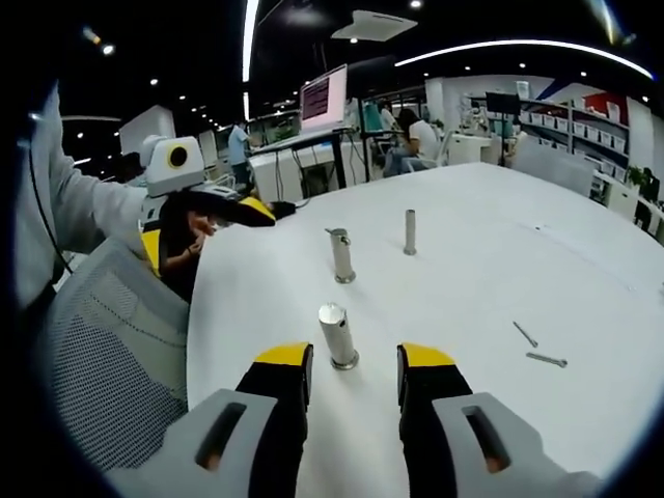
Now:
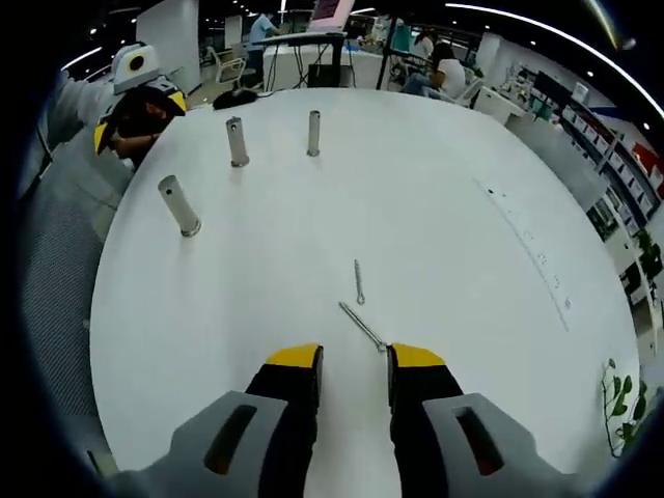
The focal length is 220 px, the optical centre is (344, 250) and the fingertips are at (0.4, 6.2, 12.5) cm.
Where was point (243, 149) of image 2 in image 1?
[348, 263]
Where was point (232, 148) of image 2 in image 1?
[338, 264]
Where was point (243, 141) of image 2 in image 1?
[347, 255]
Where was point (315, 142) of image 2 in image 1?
[413, 240]
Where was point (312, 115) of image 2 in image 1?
[408, 214]
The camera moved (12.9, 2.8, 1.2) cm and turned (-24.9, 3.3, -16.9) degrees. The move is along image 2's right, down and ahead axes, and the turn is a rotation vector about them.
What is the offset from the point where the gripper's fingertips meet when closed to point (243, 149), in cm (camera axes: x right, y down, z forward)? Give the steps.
Same point in image 1: (348, 263)
Lens distortion: too large to triangulate
Estimated depth ~ 23.2 cm
Right of the camera ~ -12.7 cm
Down from the camera ~ -12.6 cm
Offset = (right, down, depth) - fingertips = (-12.7, -12.6, 23.2) - (0.4, 6.2, 12.5) = (-13.1, -18.8, 10.7) cm
Between the fingers? no
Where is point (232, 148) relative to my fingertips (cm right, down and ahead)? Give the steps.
Same point in image 1: (338, 264)
Lens distortion: too large to triangulate
Estimated depth ~ 22.5 cm
Right of the camera ~ -13.9 cm
Down from the camera ~ -12.6 cm
Offset = (right, down, depth) - fingertips = (-13.9, -12.6, 22.5) - (0.4, 6.2, 12.5) = (-14.3, -18.8, 10.0) cm
Between the fingers? no
